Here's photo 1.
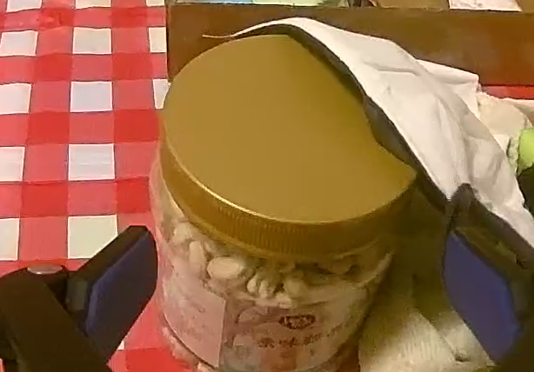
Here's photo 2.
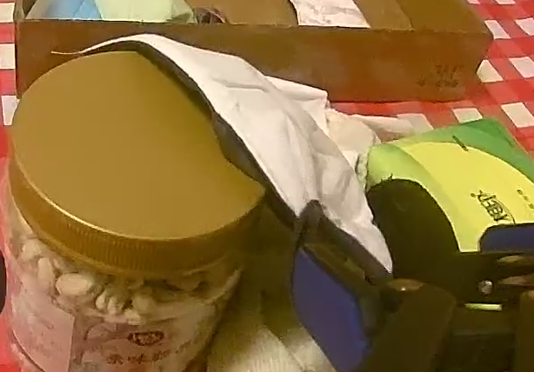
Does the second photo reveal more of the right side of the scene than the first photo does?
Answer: yes
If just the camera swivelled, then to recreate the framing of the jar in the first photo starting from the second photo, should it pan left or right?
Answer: left
